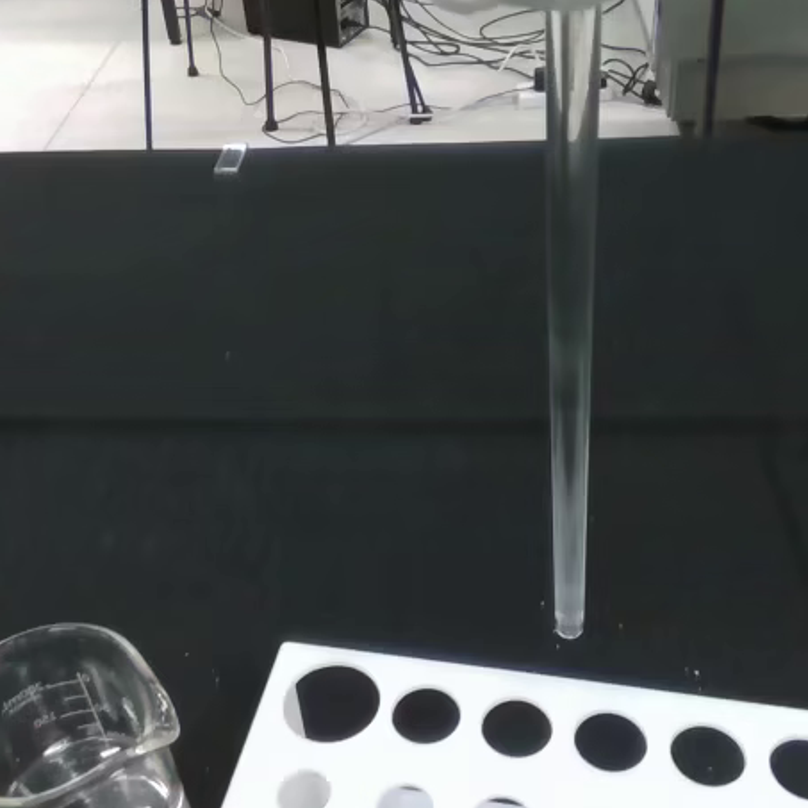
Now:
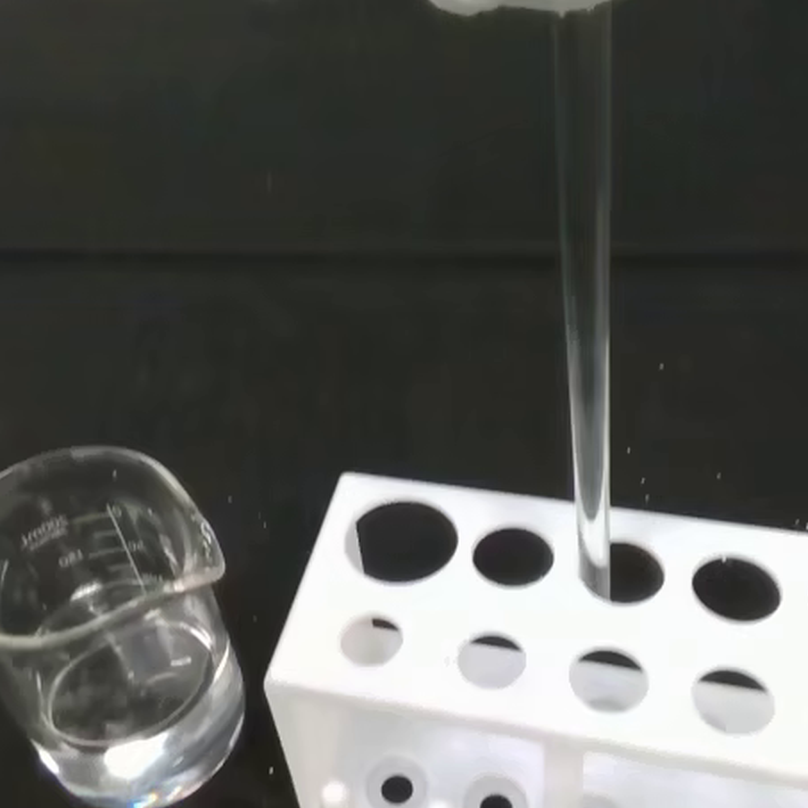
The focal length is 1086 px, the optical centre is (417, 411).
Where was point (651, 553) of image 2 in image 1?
[542, 710]
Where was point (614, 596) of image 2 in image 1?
[510, 749]
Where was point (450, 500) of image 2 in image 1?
[375, 664]
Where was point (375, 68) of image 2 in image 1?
[324, 246]
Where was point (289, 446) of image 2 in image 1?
[241, 604]
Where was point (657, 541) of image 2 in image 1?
[547, 699]
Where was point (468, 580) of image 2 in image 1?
[387, 737]
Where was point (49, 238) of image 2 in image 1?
[25, 408]
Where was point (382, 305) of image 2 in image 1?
[327, 469]
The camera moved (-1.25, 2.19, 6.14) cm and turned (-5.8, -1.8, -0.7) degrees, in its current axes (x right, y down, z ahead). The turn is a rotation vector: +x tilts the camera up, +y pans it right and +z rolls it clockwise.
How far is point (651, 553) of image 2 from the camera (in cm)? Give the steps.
Same point in image 1: (542, 710)
Lens distortion: small
Corrected for the turn = (542, 710) rotated by (5.8, 1.8, 0.7) degrees = (571, 597)
Shift in x = 571 − 651 = -80 px
Pixels from centre = 571 − 417 = 154 px
Depth = (focal length × move right − pixels from centre × move ahead) ÷ shift = (1086 × (-1.25) − 154 × 6.14) ÷ (-80) = (-1357.5 − 945.56) ÷ (-80) = -2303.06 ÷ (-80) = 28.8 cm
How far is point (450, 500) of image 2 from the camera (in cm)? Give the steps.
Same point in image 1: (375, 664)
Lens distortion: small
Corrected for the turn = (375, 664) rotated by (5.8, 1.8, 0.7) degrees = (407, 550)
Shift in y = 550 − 500 = 50 px
Pixels from centre = 550 − 411 = 139 px
Depth = (focal length × move down − pixels from centre × move ahead) ÷ shift = (1086 × 2.19 − 139 × 6.14) ÷ 50 = (2378.34 − 853.46) ÷ 50 = 1524.88 ÷ 50 = 30.5 cm
